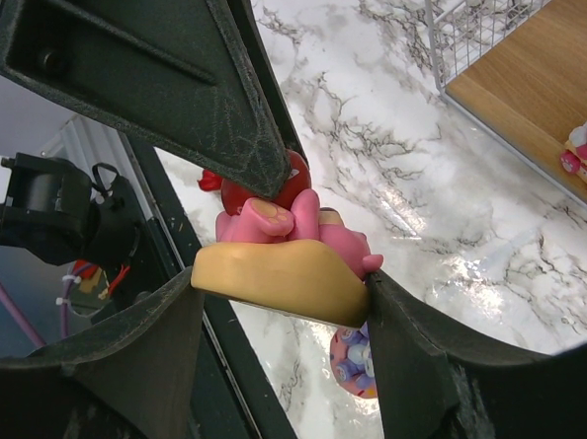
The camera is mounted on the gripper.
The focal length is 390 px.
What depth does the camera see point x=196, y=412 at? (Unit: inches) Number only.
14
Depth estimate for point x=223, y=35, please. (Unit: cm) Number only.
11
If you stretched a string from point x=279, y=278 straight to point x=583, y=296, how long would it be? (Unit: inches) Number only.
10
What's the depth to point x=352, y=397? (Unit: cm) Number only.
30
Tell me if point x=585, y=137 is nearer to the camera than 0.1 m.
no
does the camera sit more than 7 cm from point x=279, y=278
yes
